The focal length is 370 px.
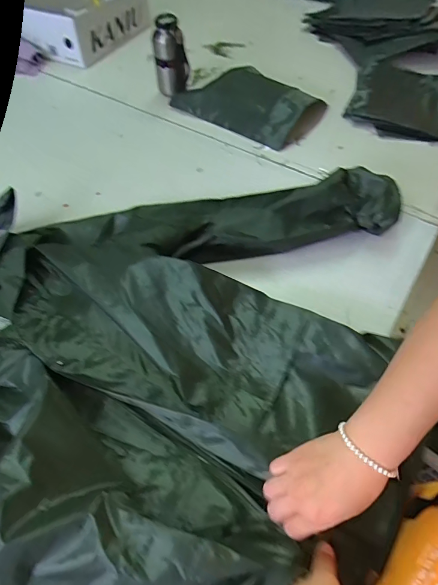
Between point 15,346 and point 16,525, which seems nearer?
point 16,525

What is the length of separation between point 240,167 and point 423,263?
1.351ft

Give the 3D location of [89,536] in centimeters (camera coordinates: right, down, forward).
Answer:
(-12.2, 23.0, 35.4)

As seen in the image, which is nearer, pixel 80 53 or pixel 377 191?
pixel 377 191

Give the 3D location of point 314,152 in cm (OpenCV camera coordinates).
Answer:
(20.6, -30.3, 81.0)

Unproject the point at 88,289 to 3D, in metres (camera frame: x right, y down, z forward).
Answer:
(-0.192, -0.005, 0.551)

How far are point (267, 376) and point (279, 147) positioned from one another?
531 mm

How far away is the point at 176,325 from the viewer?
53.4 cm

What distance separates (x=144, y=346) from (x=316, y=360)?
0.234 metres

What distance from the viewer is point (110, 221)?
2.120ft

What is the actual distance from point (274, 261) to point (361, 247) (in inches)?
6.18

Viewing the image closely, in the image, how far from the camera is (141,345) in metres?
0.519

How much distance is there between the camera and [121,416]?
1.582 feet

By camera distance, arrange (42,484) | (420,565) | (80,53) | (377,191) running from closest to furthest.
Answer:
(420,565), (42,484), (377,191), (80,53)

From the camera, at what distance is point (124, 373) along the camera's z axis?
1.664 feet

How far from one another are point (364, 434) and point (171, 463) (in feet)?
0.747

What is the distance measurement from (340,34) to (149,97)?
0.668m

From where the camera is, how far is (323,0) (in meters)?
1.468

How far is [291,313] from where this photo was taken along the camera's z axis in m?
0.542

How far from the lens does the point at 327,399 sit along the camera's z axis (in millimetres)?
491

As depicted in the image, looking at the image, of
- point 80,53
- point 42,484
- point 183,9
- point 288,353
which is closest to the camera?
point 42,484

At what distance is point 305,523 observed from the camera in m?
0.344

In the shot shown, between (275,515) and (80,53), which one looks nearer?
(275,515)
